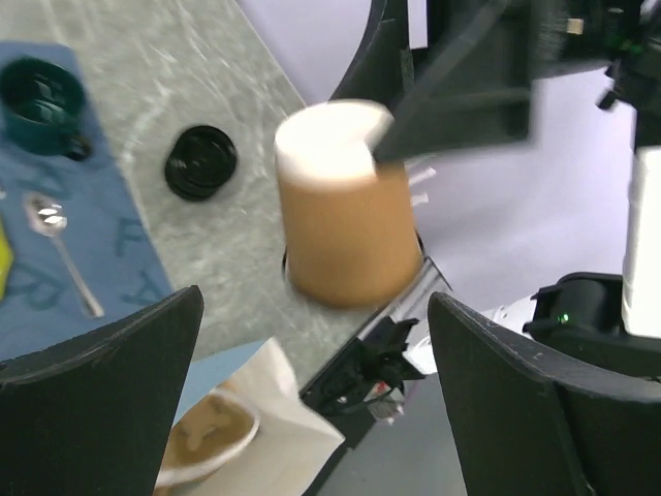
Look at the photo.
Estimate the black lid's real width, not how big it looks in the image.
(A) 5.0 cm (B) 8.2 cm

B

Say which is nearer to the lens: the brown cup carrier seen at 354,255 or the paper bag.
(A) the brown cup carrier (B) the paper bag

A

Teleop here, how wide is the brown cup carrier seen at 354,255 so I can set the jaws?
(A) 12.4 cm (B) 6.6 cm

B

